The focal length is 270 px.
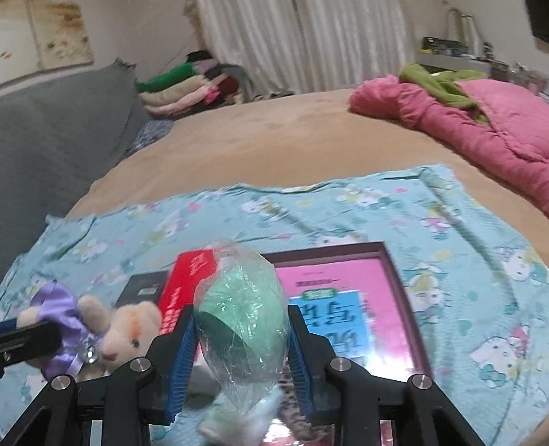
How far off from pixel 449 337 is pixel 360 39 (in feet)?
9.866

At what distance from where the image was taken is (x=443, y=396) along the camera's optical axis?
5.8 cm

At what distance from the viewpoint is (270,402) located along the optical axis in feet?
0.680

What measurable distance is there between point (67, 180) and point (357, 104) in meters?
1.269

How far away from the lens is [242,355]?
0.095 meters

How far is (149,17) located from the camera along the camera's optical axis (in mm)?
1980

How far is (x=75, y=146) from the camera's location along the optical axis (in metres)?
0.960

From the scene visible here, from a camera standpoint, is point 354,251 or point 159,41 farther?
point 159,41

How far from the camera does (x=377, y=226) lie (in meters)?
0.484

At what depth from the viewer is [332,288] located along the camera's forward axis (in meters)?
0.374

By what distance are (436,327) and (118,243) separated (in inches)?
26.11

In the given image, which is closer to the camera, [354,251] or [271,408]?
[271,408]

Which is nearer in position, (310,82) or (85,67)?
(85,67)

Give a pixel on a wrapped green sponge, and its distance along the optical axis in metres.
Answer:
(242,320), 0.098 metres

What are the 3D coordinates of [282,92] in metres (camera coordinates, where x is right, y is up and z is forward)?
(0.110, 1.303, 2.513)

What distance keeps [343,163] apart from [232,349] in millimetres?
680

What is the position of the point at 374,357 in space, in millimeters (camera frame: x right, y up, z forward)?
(121, -152, 277)

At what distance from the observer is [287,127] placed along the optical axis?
1.073m
